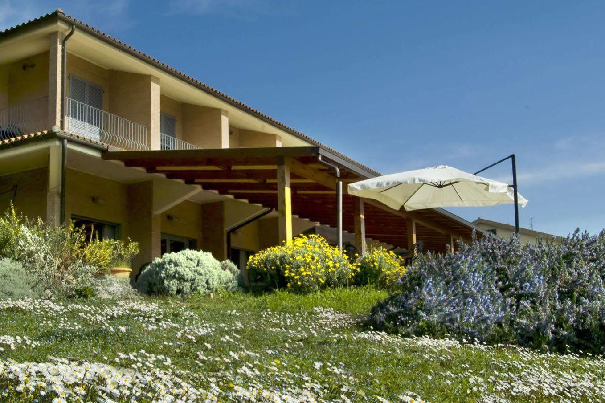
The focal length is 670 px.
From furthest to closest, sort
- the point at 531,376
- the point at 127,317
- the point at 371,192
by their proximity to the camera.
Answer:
the point at 371,192 → the point at 127,317 → the point at 531,376

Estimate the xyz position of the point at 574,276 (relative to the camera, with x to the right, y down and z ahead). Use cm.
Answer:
(356, 99, 904)

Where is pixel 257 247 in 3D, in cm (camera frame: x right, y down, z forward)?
(-158, 160, 2322)

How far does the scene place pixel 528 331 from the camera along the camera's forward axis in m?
8.37

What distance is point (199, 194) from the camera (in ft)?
62.6

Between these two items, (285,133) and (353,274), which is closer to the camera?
(353,274)

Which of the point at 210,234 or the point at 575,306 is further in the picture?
the point at 210,234

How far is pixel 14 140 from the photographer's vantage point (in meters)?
14.2

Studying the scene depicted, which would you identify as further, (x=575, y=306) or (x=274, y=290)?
(x=274, y=290)

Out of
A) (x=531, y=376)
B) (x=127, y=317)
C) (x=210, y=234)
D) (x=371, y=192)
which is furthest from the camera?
(x=210, y=234)

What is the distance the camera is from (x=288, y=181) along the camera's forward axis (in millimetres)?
13942

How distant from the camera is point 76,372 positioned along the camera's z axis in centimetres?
344

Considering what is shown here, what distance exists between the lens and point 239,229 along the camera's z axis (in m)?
22.2

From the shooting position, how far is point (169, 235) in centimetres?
1892

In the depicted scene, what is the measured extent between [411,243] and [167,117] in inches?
334

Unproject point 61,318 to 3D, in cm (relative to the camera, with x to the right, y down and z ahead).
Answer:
(-273, 133, 738)

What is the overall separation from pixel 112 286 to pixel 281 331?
15.5 ft

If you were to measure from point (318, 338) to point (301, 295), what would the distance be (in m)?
4.25

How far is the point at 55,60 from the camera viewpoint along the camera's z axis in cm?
1505

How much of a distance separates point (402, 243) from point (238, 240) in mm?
11317

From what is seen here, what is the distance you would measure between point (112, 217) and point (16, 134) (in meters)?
3.12

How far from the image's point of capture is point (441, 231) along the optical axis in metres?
25.2

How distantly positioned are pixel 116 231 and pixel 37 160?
9.51 feet
